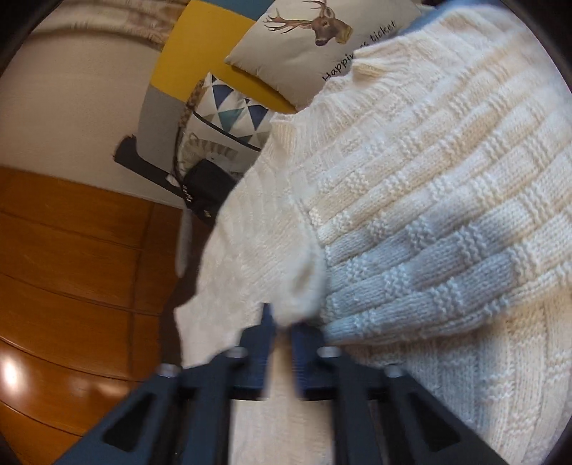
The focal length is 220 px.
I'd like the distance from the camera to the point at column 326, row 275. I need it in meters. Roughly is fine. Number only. 0.12
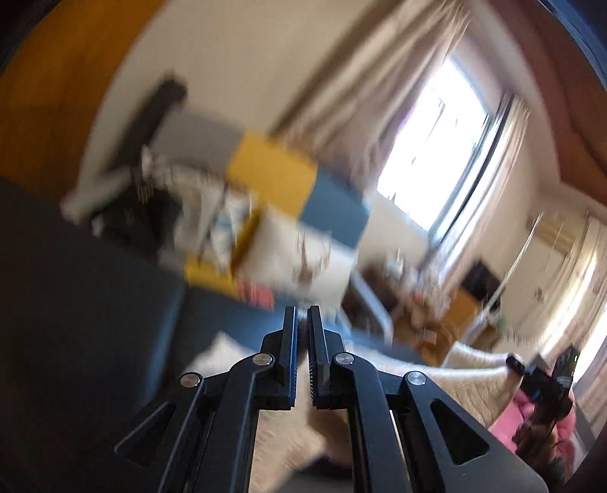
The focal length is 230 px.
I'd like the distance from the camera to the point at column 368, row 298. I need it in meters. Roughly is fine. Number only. 1.04
